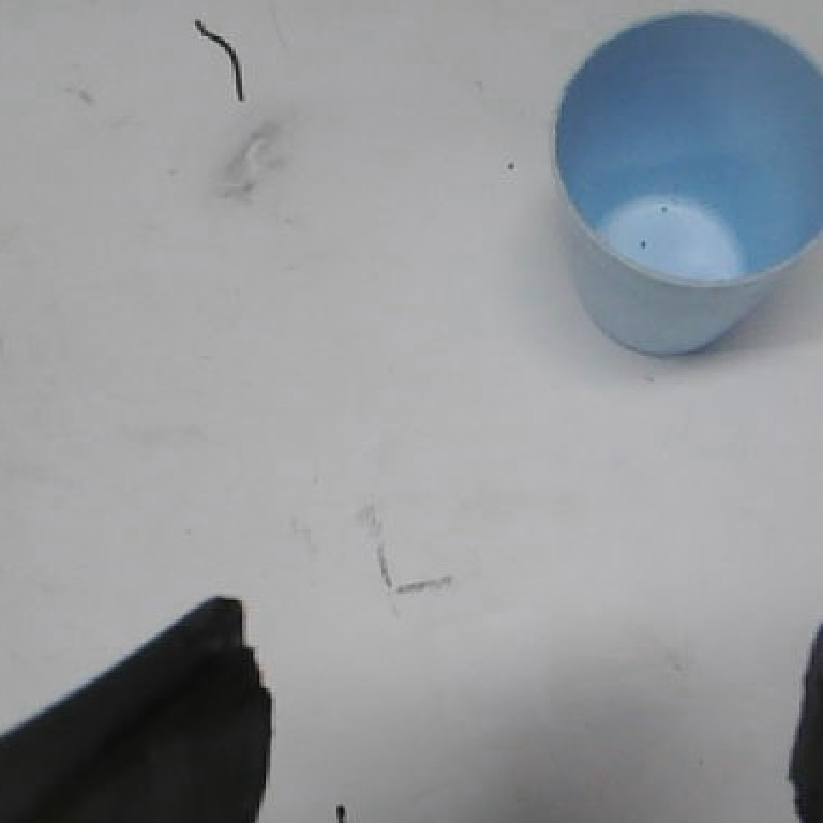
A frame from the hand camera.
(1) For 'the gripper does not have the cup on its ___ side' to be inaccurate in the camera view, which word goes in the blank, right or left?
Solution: Right
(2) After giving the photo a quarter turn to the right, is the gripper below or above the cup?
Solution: Above
